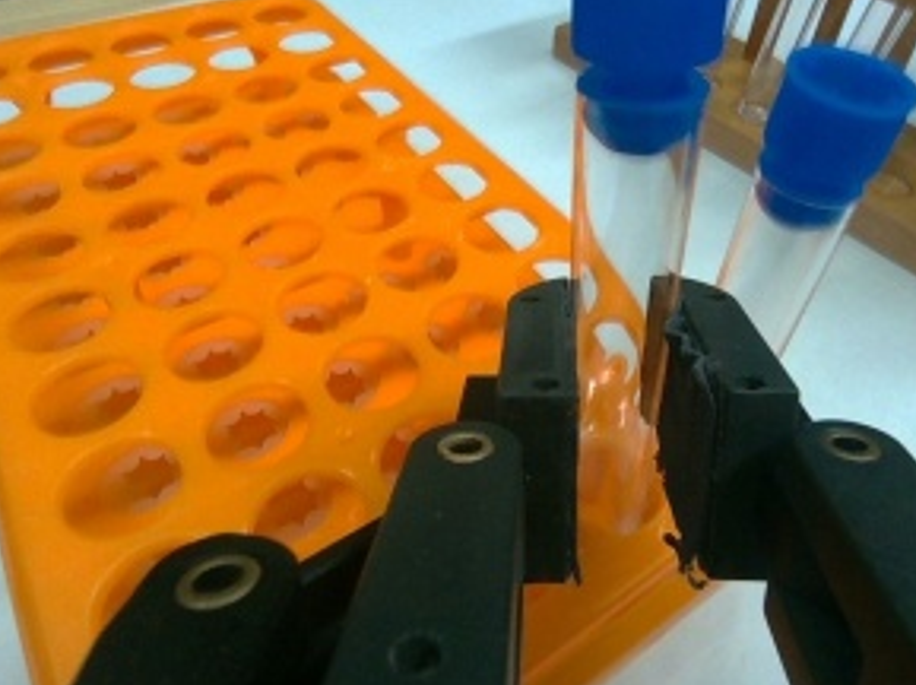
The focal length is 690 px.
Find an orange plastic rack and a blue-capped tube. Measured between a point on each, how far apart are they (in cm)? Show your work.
Orange plastic rack: pixel (242, 245), depth ~ 15.6 cm
Blue-capped tube: pixel (847, 99), depth ~ 7.9 cm
Gap across the image ~ 10.5 cm
Depth gap = 15.6 - 7.9 = 7.7 cm
Straight-line distance = sqrt(gap across the image**2 + depth gap**2) = sqrt(10.5**2 + 7.7**2) = 13.0 cm
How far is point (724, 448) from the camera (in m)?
0.076
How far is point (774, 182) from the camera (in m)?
0.087
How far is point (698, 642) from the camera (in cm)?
15.0
